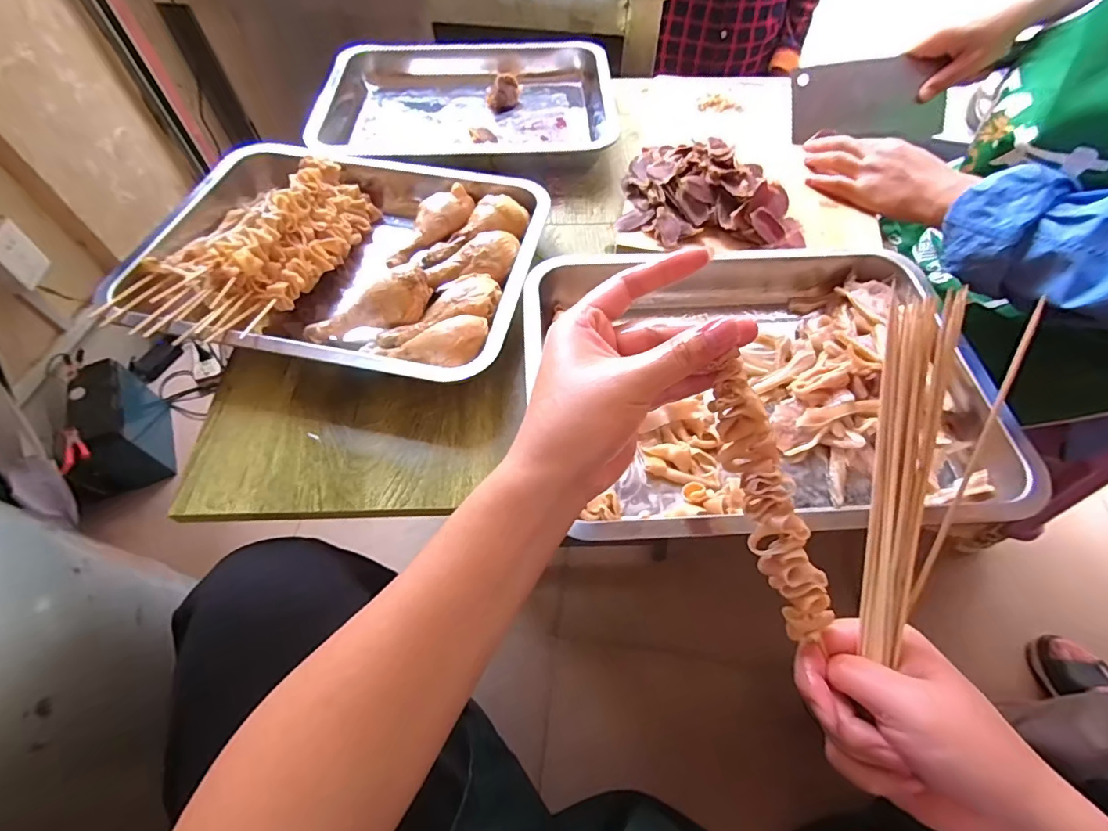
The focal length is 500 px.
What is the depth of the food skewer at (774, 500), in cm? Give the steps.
Edges: (719, 373), (817, 642)
True size ≈ 15.7 cm
Size in pixels = √((817 - 719)² + (642 - 373)²) = 286 px
Distance = focal length × true size / size in pixels = 500 × 15.7 / 286 = 27.4 cm
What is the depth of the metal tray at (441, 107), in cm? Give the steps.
Edges: (305, 123), (618, 117)
True size ≈ 40.2 cm
Size in pixels = √((618 - 305)² + (123 - 117)²) = 313 px
Distance = focal length × true size / size in pixels = 500 × 40.2 / 313 = 64.2 cm
